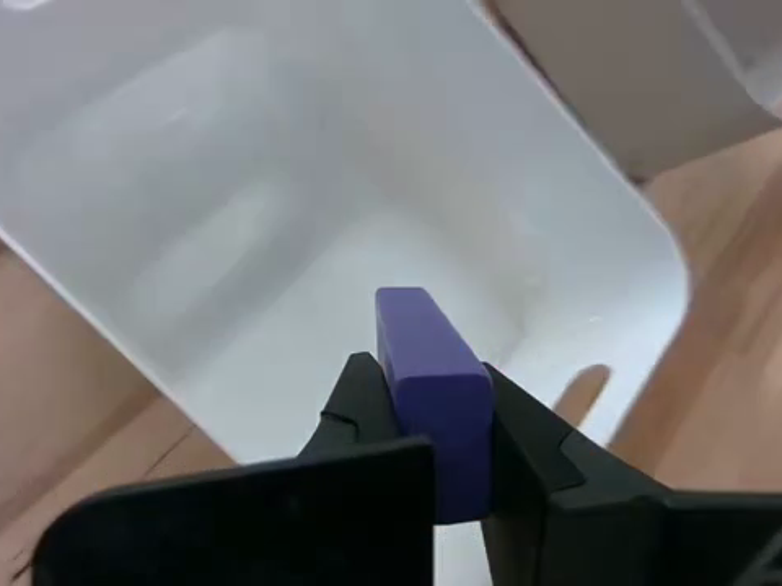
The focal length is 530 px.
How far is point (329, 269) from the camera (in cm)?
20.7
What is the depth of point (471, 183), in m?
0.211
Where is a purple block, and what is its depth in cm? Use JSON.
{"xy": [419, 326], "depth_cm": 9.7}
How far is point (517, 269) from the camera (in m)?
0.241
